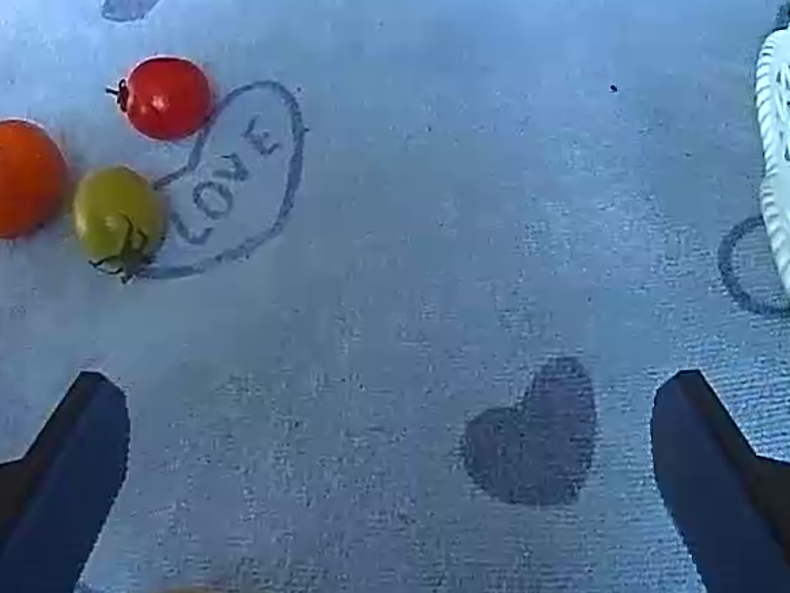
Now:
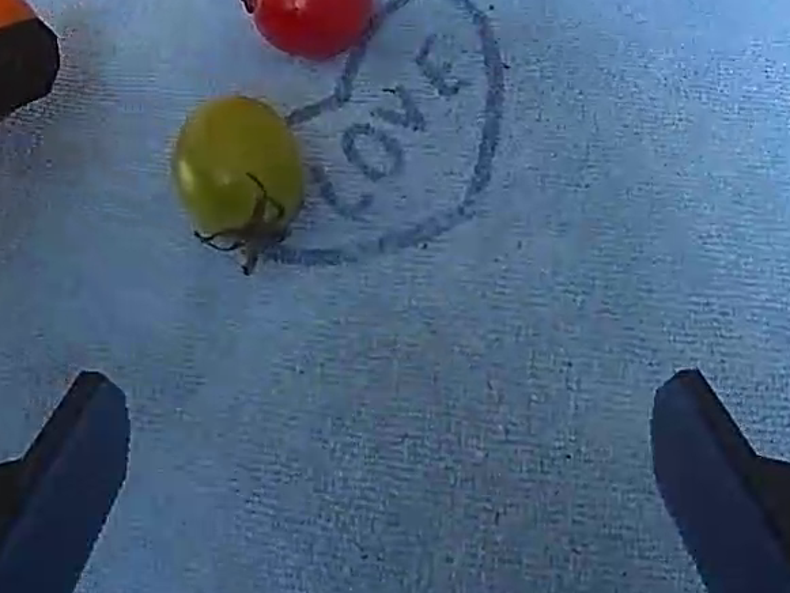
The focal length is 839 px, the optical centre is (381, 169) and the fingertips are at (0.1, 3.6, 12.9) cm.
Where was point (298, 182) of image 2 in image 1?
[160, 225]
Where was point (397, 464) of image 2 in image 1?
[228, 398]
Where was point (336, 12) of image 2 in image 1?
[185, 107]
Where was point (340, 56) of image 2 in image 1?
[190, 137]
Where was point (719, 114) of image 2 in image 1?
[463, 140]
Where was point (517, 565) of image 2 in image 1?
[310, 454]
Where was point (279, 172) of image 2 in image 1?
[145, 215]
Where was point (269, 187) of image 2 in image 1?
[137, 222]
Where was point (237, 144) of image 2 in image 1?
[115, 199]
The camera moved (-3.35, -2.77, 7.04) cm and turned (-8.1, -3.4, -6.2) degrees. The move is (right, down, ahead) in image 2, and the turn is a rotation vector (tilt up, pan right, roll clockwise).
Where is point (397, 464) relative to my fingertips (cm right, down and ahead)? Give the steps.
Match in image 1: (228, 398)
Lens distortion: small
Corrected for the turn = (228, 398) rotated by (8.1, 3.4, 6.2) degrees = (266, 259)
Shift in y = 259 − 464 = -205 px
Pixels from centre = 259 − 169 = 90 px
Depth = (focal length × move down − pixels from centre × move ahead) / shift = (839 × (-2.77) − 90 × 7.04) / (-205) = (-2324.03 − 633.6) / (-205) = -2957.63 / (-205) = 14.4 cm
Right of the camera ≈ 0.3 cm
Down from the camera ≈ 5.3 cm
From the fingertips = (right, down, depth) − fingertips = (0.3, 5.3, 14.4) − (0.1, 3.6, 12.9) = (0.2, 1.7, 1.5) cm
Between the fingers? no
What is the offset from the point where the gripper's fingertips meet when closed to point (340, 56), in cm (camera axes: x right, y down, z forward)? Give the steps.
Match in image 1: (190, 137)
Lens distortion: small
Corrected for the turn = (190, 137) rotated by (8.1, 3.4, 6.2) degrees = (250, 0)
Shift in x = 250 − 340 = -90 px
Pixels from centre = 250 − 381 = -131 px
Depth = (focal length × move right − pixels from centre × move ahead) / shift = (839 × (-3.35) − (-131) × 7.04) / (-90) = (-2810.65 − (-922.24)) / (-90) = -1888.41 / (-90) = 21.0 cm
Right of the camera = (x − centre x) × depth / focal length = (340 − 381) × 21.0 / 839 = -1.0 cm
Down from the camera = (y − centre y) × depth / focal length = (56 − 169) × 21.0 / 839 = -2.8 cm
From the fingertips = (right, down, depth) − fingertips = (-1.0, -2.8, 21.0) − (0.1, 3.6, 12.9) = (-1.1, -6.4, 8.1) cm
Between the fingers? no
